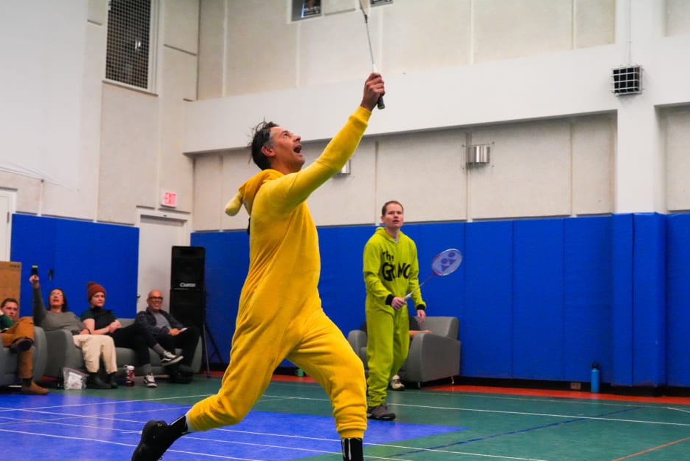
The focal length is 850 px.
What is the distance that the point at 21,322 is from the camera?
33.8 feet

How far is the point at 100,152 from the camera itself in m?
14.4

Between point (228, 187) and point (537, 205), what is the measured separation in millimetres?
5879

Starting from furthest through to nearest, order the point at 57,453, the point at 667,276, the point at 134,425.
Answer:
the point at 667,276, the point at 134,425, the point at 57,453

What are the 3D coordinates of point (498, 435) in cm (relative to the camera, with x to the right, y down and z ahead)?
(125, 167, 689)

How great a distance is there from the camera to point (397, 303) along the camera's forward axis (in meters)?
7.32

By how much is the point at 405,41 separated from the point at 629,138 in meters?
4.11

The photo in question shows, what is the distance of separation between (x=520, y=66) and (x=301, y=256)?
29.3 ft

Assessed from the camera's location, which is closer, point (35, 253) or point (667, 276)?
point (667, 276)

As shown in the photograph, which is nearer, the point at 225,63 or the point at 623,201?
the point at 623,201

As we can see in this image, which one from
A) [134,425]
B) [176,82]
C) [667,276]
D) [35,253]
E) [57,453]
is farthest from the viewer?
[176,82]

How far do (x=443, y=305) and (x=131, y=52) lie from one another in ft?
23.2

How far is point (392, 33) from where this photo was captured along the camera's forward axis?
1386 centimetres

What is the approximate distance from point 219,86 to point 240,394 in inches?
485

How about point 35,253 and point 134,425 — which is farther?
point 35,253

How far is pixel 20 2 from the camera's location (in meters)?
13.3

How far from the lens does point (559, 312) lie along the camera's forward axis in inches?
473

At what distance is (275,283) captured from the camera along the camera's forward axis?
418 centimetres

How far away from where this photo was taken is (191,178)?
16.1 meters

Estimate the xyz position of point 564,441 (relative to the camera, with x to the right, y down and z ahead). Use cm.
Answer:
(170, 163, 654)

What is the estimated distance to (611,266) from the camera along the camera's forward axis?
1158 cm

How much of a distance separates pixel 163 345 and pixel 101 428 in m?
5.44

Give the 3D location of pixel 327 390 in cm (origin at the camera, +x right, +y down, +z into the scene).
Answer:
(-9, 82, 435)
